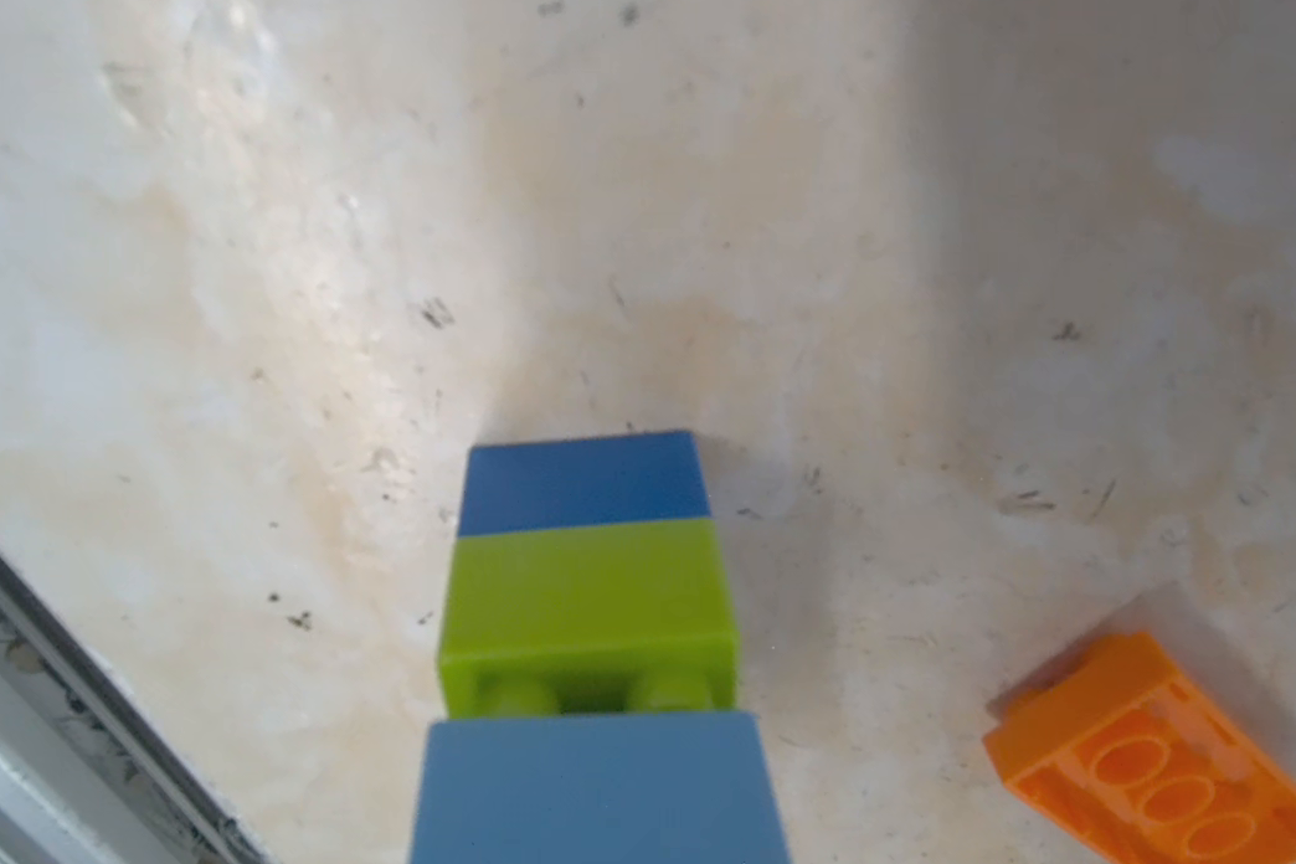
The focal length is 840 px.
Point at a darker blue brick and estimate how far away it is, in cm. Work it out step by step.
Pixel: (580, 484)
Edge pixels: (465, 493), (701, 473)
Apparent size = √((701 − 465)² + (493 − 473)²) = 237 px
Physical size ≈ 3.1 cm
Distance = focal length × physical size ÷ apparent size = 840 × 3.1 ÷ 237 = 11.0 cm
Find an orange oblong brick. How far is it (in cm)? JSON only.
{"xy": [1166, 775], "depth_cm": 14.6}
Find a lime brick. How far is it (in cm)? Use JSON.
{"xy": [590, 607], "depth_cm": 9.0}
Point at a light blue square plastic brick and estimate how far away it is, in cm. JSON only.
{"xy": [595, 836], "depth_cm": 7.1}
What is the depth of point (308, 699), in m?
0.141
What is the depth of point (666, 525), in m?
0.101
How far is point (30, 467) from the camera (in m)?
0.114
